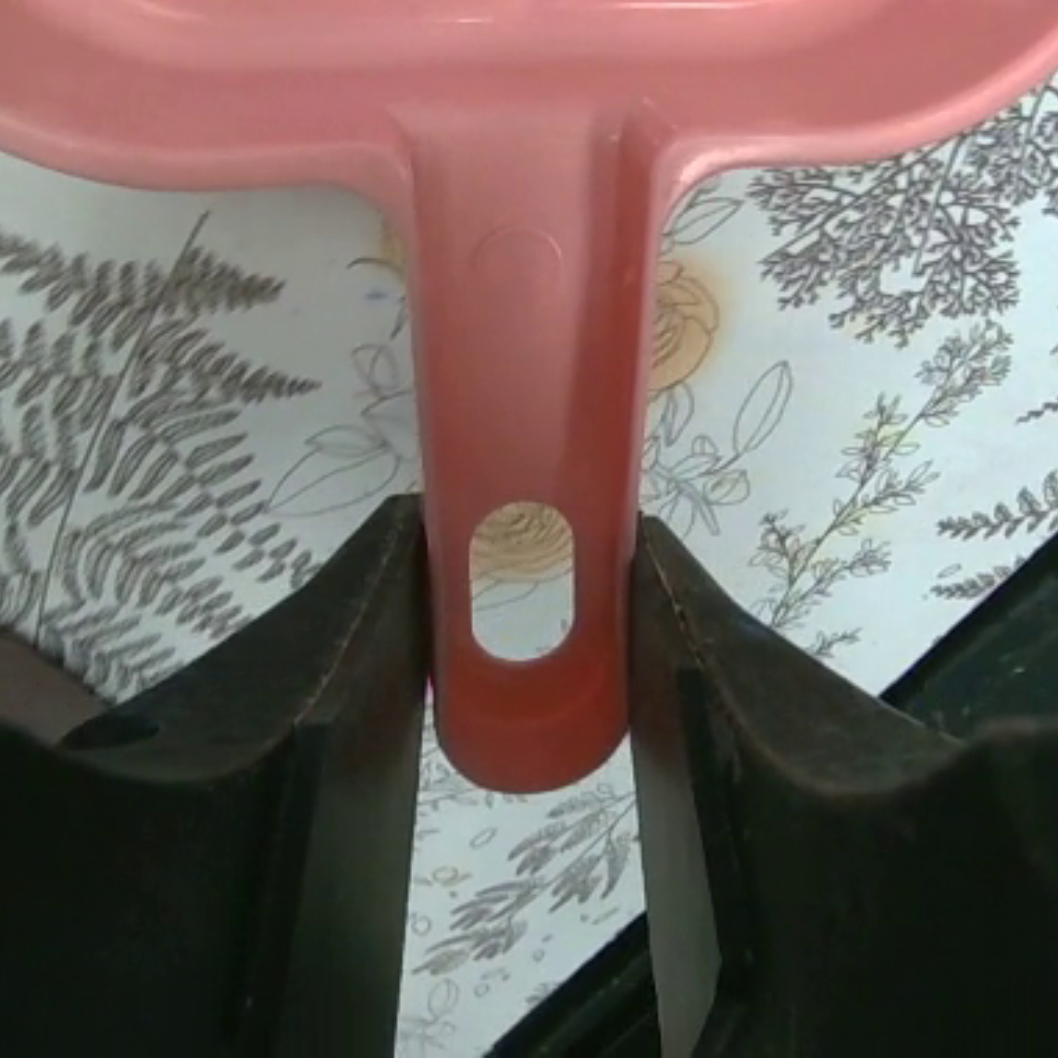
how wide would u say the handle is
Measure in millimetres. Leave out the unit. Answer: 24
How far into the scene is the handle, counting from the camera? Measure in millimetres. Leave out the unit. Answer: 112
